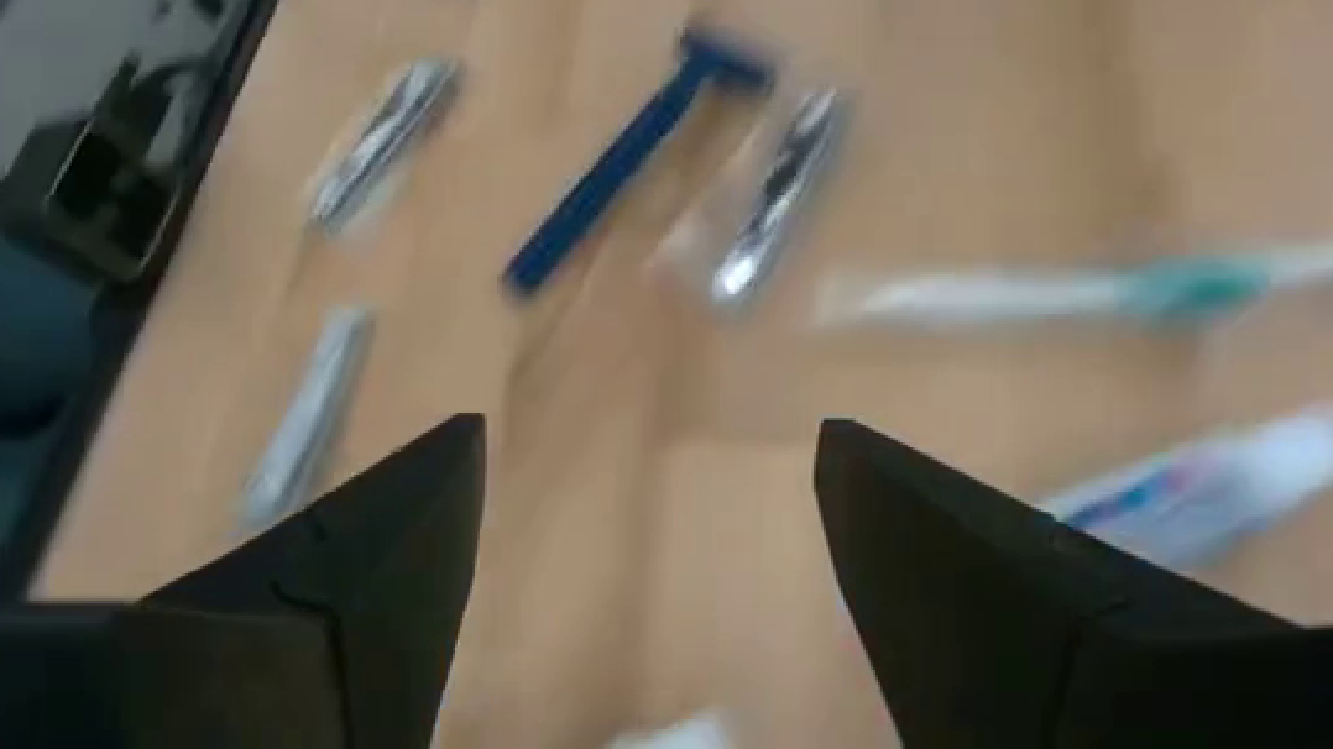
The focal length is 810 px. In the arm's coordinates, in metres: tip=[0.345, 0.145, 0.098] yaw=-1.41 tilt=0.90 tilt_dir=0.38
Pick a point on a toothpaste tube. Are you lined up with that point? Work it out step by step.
Toothpaste tube: at (1173, 510)
Spot straight below the gripper: (747, 588)
Gap right in the picture ≈ 0.094 m
Gap up in the picture ≈ 0.009 m
Picture right, in the arm's axes = (cos(yaw), sin(yaw)) = (cos(-1.41), sin(-1.41)) = (0.160, -0.987)
Picture up, in the arm's axes = (-sin(yaw), cos(yaw)) = (0.987, 0.160)
Move = gap right · picture right + gap up · picture up = 0.094 · (0.160, -0.987) + 0.009 · (0.987, 0.160) = (0.024, -0.091) m
Target = tip + move = (0.345, 0.145) + (0.024, -0.091) = (0.369, 0.054) m
Distance to move = √(0.024² + (-0.091)²) = 0.094 m
Lined up (within 0.02 m)? 0.094 ≥ 0.02, so no
